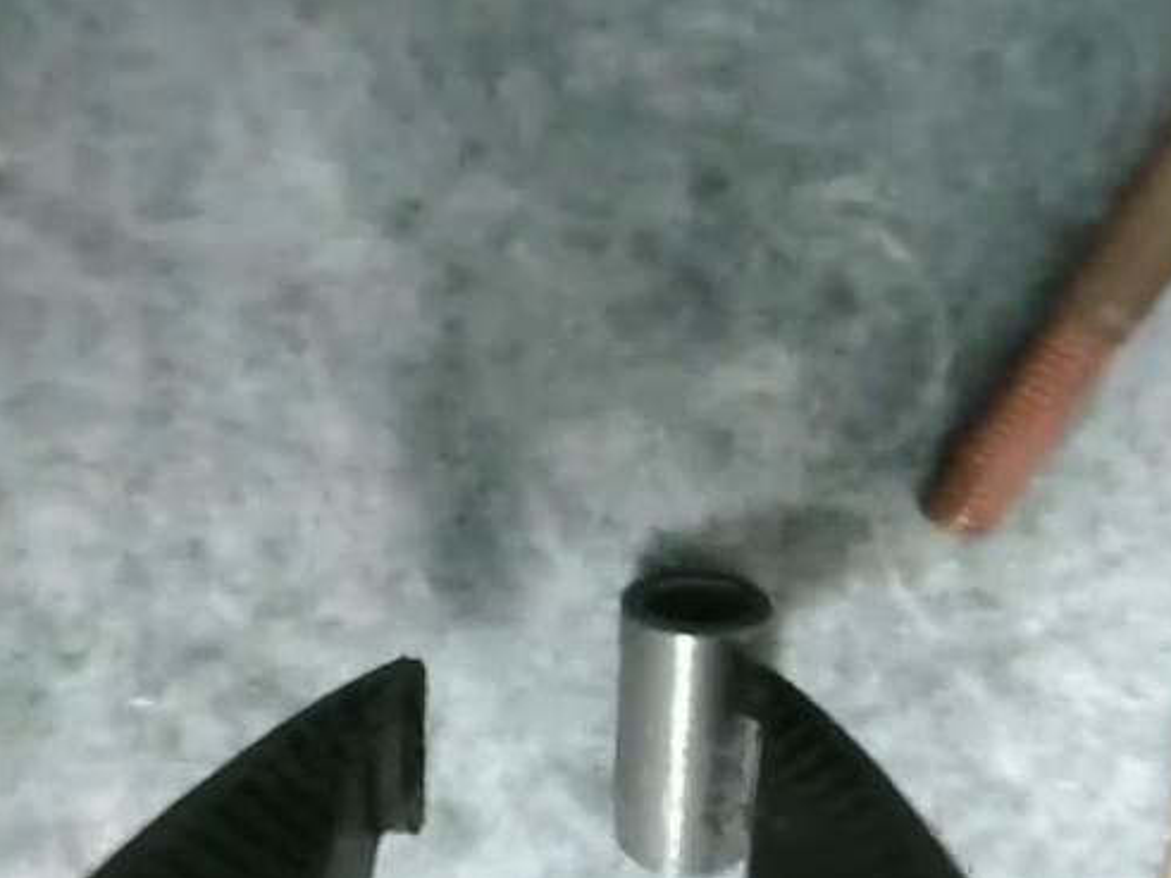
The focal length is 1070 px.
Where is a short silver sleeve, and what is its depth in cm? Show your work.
Position in the image: (688, 728)
Edges: (676, 877), (699, 570)
Size in pixels = √((699 − 676)² + (877 − 570)²) = 308 px
Real size ≈ 3.7 cm
Distance from the camera = focal length × real size / size in pixels = 1070 × 3.7 / 308 = 12.9 cm
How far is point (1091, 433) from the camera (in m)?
0.130
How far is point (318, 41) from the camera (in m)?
0.107
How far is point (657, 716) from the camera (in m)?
0.121
